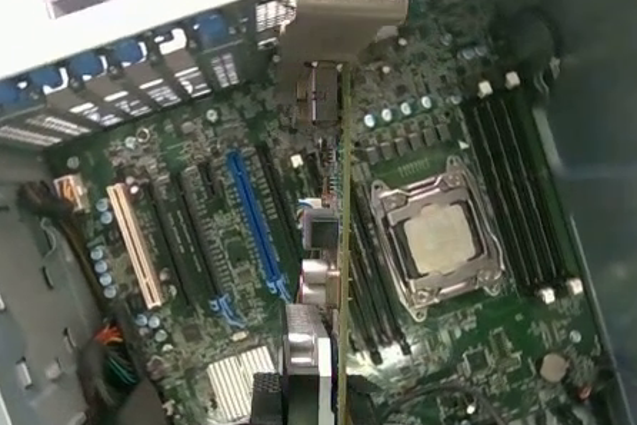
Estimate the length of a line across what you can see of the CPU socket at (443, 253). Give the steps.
Actual size ≈ 8.2 cm
Endpoints: (419, 182), (457, 294)
Apparent size = √((457 − 419)² + (294 − 182)²) = 118 px
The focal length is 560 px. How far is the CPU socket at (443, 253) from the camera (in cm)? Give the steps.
Depth = focal length × actual size / apparent size = 560 × 8.2 / 118 = 38.9 cm
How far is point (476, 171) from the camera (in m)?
0.392
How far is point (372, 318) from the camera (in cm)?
39.1
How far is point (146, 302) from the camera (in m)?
0.376
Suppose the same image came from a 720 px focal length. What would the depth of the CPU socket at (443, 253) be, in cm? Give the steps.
Depth = focal length × actual size / apparent size = 720 × 8.2 / 118 = 50.0 cm
